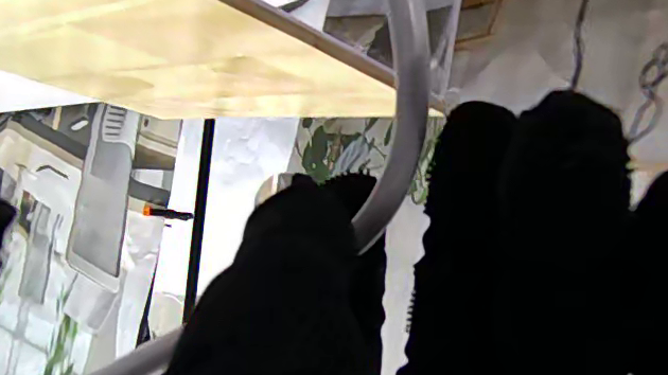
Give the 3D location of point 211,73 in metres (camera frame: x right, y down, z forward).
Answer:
(-0.074, -0.071, 0.387)

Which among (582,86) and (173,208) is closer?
(582,86)

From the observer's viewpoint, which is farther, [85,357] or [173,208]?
[85,357]

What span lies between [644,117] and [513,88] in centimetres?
17.0

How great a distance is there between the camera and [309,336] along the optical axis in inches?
2.85

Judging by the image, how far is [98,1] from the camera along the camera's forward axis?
0.956ft

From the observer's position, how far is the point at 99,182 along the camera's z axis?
180.1 cm

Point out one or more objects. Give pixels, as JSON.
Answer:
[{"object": "white cord", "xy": [393, 12]}]

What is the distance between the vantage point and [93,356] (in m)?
1.602

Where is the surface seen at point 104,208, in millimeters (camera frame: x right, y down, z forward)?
(-613, 60, 1730)

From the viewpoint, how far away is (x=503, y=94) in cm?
67.8

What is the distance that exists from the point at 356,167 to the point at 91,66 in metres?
0.481

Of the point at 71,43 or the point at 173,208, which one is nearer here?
the point at 71,43

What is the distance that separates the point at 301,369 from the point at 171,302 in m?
1.399

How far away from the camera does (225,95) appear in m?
0.447

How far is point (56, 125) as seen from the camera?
86.44 inches

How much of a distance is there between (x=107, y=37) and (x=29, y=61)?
0.422 ft

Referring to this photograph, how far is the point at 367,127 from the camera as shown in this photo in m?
0.875
